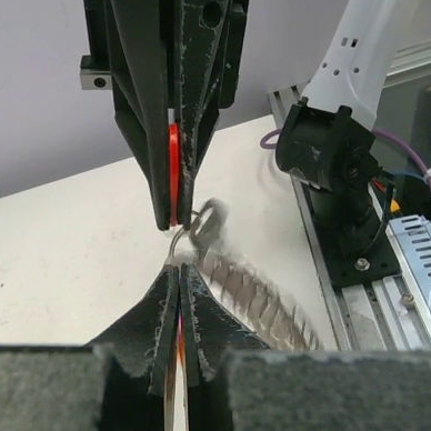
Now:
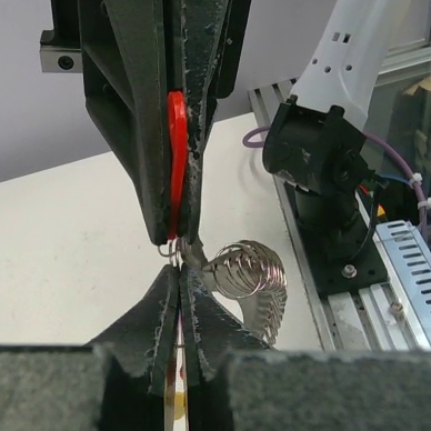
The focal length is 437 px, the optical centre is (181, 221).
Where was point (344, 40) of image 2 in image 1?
[352, 44]
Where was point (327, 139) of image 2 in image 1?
[335, 138]
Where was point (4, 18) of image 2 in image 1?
[36, 34]
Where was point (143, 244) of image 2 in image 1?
[165, 242]
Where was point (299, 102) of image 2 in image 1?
[309, 104]
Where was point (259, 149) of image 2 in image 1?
[274, 150]
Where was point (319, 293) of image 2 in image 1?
[333, 286]
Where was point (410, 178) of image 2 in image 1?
[424, 173]
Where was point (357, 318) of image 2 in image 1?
[369, 309]
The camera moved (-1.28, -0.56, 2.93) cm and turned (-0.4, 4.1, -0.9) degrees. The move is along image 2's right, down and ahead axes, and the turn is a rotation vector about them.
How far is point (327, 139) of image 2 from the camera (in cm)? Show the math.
In image 1: (335, 138)
Lens distortion: small
Without the rotation = (335, 138) rotated by (0.4, -4.1, 0.9) degrees = (302, 139)
Shift in x = 302 - 327 = -25 px
Pixels from centre = 302 - 181 = 121 px
Depth = (focal length * move right - pixels from centre * move ahead) / shift = (437 * (-1.28) - 121 * 2.93) / (-25) = (-559.36 - 354.53) / (-25) = -913.89 / (-25) = 36.6 cm
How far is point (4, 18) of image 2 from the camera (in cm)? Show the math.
In image 1: (36, 34)
Lens distortion: small
Without the rotation = (36, 34) rotated by (0.4, -4.1, 0.9) degrees = (3, 23)
Shift in y = 23 - 18 = 5 px, too small to triangulate
Depth ~ 60.4 cm
